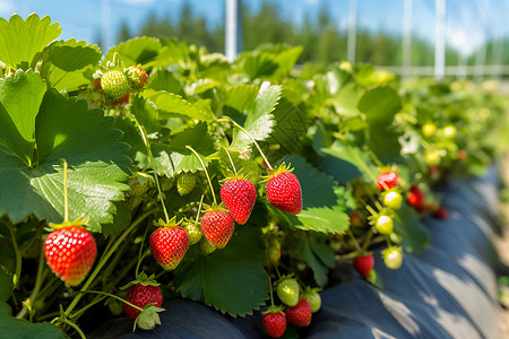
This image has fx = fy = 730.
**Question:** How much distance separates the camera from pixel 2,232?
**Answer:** It's about 52 cm away.

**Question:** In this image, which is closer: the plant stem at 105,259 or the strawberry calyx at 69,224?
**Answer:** the strawberry calyx

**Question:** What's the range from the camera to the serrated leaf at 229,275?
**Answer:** It's 58 cm away.

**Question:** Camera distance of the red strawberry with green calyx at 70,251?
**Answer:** Around 42 cm.

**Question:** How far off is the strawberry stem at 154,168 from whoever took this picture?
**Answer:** I'd say 51 cm.

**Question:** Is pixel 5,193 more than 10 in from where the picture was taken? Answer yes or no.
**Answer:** Yes.

